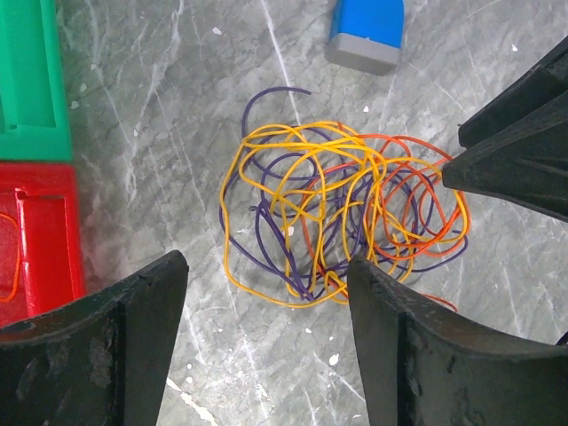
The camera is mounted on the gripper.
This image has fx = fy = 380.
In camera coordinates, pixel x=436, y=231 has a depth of 27.9 cm.
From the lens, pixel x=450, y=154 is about 27.9 cm away.
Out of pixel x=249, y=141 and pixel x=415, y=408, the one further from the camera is pixel x=249, y=141.
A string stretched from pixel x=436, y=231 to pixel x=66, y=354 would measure 26.0 cm.
